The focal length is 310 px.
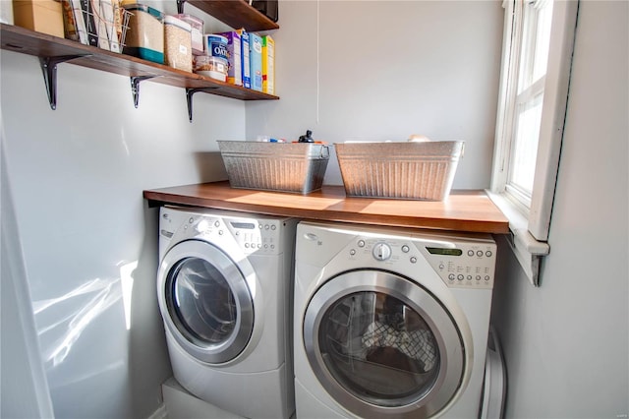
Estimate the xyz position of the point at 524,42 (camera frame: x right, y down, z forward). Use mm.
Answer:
(861, -683, 1262)

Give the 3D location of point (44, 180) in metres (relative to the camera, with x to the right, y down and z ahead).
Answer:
(-0.90, -0.10, 1.03)

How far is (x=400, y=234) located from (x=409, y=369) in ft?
1.58

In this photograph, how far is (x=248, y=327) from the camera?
121cm

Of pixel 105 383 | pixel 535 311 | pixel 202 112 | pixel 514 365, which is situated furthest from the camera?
pixel 202 112

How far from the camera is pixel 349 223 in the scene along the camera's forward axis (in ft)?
3.68

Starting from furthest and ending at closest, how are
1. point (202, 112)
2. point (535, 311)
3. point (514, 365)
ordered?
point (202, 112) → point (514, 365) → point (535, 311)

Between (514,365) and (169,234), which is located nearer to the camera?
(514,365)

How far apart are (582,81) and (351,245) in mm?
697

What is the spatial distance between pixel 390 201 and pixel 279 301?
598mm

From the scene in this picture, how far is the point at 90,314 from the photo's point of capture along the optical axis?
1208mm

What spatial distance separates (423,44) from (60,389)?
2143 millimetres

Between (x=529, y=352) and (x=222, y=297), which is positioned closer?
(x=529, y=352)

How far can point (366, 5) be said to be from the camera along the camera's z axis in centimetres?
163

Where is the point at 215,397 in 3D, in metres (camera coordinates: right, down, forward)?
(-0.44, 0.85, 1.38)

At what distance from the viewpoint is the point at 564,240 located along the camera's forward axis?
63 cm

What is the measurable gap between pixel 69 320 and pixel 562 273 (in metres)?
1.53

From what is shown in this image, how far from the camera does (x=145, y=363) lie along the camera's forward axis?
1461 millimetres

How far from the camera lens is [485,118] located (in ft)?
4.96

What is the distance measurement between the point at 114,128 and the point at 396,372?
143 cm

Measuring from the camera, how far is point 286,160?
4.61ft

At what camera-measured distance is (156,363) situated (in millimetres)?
1516

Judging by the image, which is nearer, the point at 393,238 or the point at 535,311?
the point at 535,311
